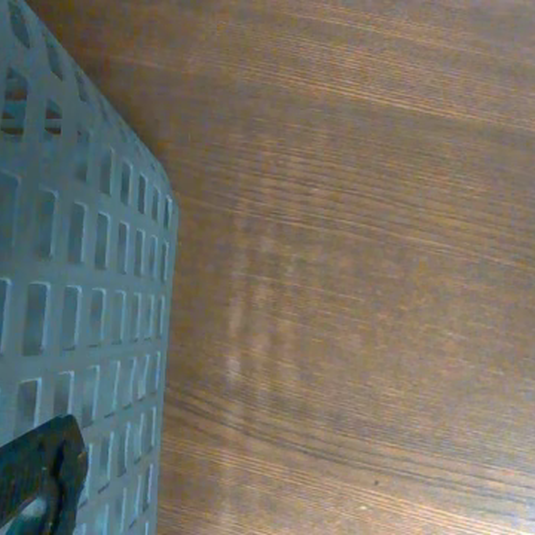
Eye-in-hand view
How far past the fingertips, in the pointing direction, is the grey perforated bin @ (12,327)?
(A) 1.5 inches
(B) 2.7 inches
(C) 4.9 inches
(D) 8.9 inches
B
Relative to where the hand is now, is the grey perforated bin @ (12,327) left or right?
(A) left
(B) right
A
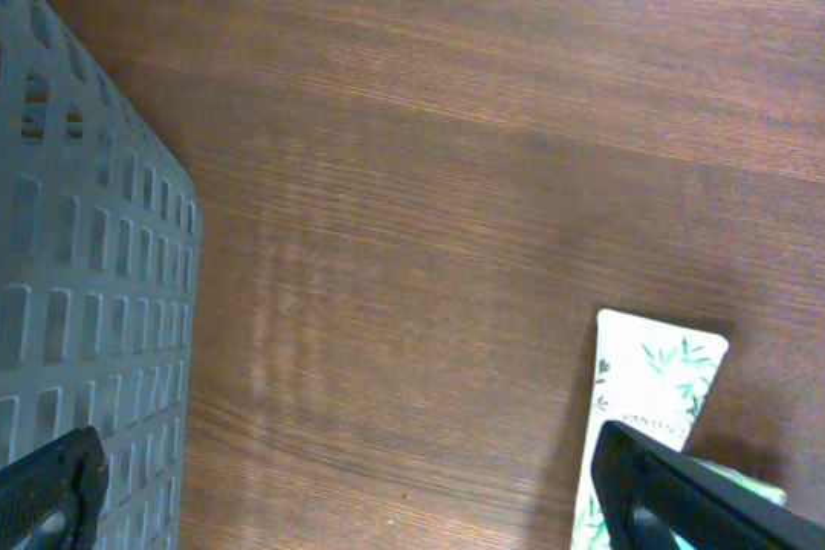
How far past the fingertips, in the pointing direction, is the grey perforated bin @ (37,297)?
(A) 3.0 inches
(B) 2.1 inches
A
Relative to where the hand is now, is the grey perforated bin @ (37,297) left or right?
(A) right
(B) left
B
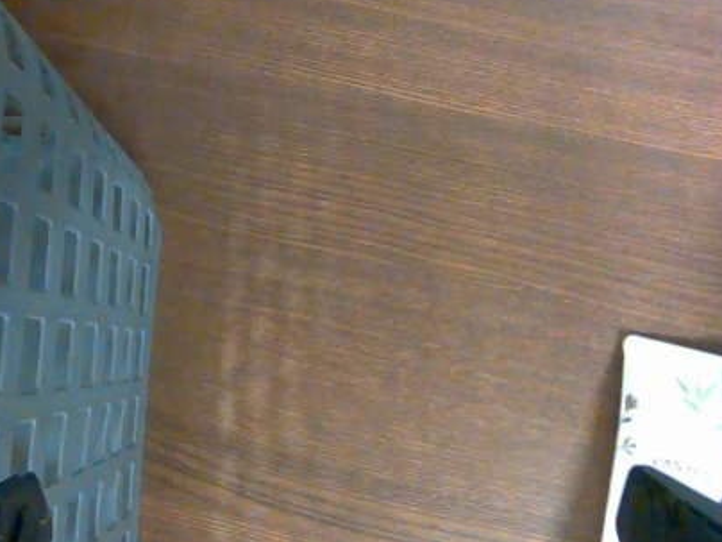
How far past the fingertips, in the pointing direction, is the tube?
(A) 24.2 inches
(B) 8.0 inches
(C) 4.6 inches
(D) 13.9 inches
B
Relative to where the hand is now, is the tube left or right?
(A) left
(B) right
B
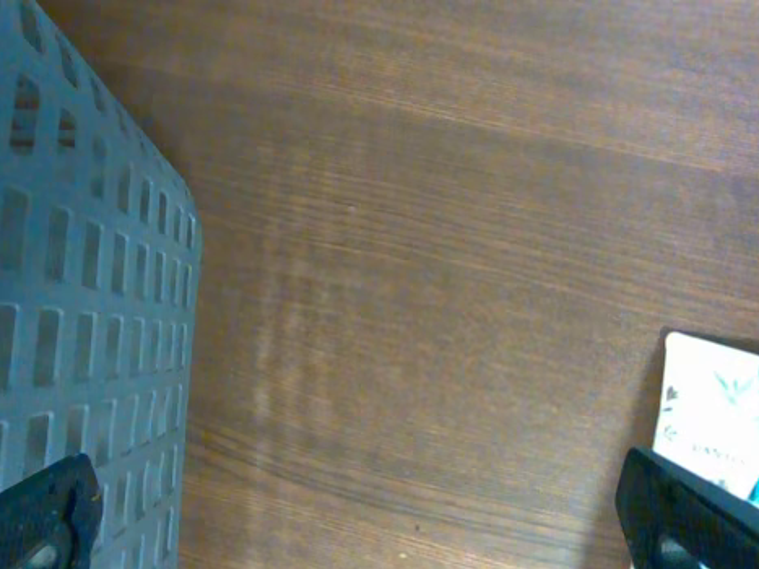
How far past the fingertips, in the pointing direction, is the grey perforated bin @ (26,283)?
(A) 0.7 inches
(B) 0.3 inches
(C) 3.2 inches
(D) 1.5 inches
C
Relative to where the hand is now, is the grey perforated bin @ (26,283) left or right?
(A) left
(B) right
A
